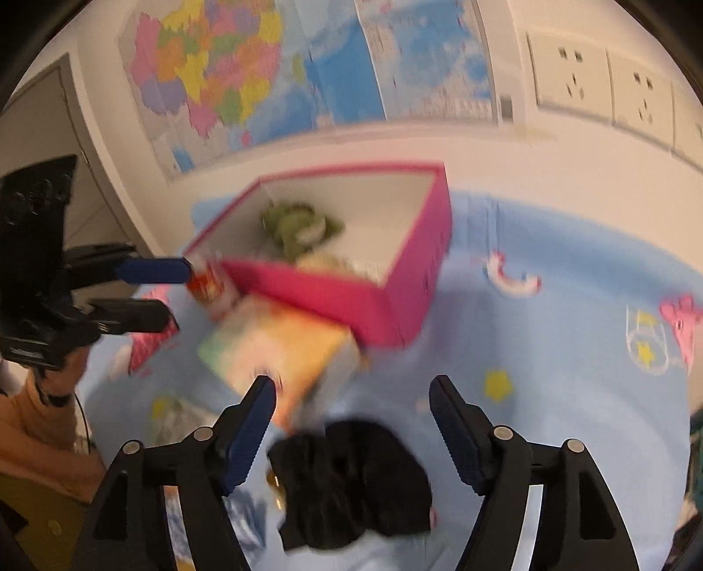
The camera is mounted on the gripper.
How far from the camera would you say the spot at pixel (434, 470) is?
[a] 94 mm
[b] 55 mm
[c] 161 mm
[d] 277 mm
[c]
Could you estimate how far the spot at pixel (343, 391) is from the camera?
[a] 152 mm
[b] 493 mm
[c] 333 mm
[d] 225 mm
[d]
From the camera's viewpoint, is the spot at pixel (440, 442) closer in than the spot at pixel (196, 211)?
[a] Yes
[b] No
[a]
Say which is nearer to the lens: the spot at pixel (484, 134) or the spot at pixel (198, 367).
[a] the spot at pixel (198, 367)
[b] the spot at pixel (484, 134)
[b]
How far is the spot at pixel (262, 344) from me, looking through this camera?
[a] 208 mm
[b] 48 mm
[c] 100 mm
[d] 430 mm
[a]
Distance, the spot at pixel (434, 470) to the spot at pixel (440, 442), in millimeters?
23 mm
How far is the spot at pixel (262, 344) to the spot at pixel (196, 211)?
[a] 215 mm
[b] 602 mm
[c] 303 mm
[d] 427 mm
[b]
